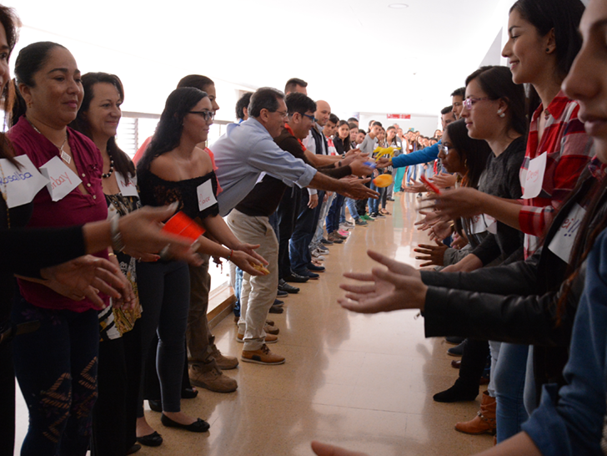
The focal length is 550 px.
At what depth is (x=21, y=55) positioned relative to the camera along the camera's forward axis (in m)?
1.86

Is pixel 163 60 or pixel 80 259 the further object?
pixel 163 60

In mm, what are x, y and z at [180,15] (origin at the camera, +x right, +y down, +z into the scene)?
(-1614, -2774, 7219)

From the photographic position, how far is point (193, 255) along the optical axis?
156 cm

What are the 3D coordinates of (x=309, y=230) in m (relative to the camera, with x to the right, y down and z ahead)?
(0.07, 0.03, 6.44)

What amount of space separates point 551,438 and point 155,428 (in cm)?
239

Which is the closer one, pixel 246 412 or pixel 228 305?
pixel 246 412

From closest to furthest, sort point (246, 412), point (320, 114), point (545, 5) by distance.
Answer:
1. point (545, 5)
2. point (246, 412)
3. point (320, 114)

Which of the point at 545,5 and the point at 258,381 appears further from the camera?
the point at 258,381

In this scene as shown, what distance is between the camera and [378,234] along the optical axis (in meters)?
9.66

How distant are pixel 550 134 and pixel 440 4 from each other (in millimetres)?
6090

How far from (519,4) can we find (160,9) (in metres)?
5.81

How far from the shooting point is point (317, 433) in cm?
285

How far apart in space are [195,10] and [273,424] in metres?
5.79

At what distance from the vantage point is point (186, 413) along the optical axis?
2.93m

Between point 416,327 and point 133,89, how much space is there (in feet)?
21.0

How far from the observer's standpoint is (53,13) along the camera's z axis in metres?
6.38

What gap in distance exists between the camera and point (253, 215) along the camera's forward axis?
386 centimetres

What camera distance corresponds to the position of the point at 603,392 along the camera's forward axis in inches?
32.9

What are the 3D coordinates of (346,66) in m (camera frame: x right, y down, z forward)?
(0.99, -3.76, 13.03)

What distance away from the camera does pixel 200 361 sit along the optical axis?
329 centimetres

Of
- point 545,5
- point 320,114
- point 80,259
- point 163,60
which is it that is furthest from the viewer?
point 163,60

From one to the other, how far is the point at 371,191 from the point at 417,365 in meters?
1.25
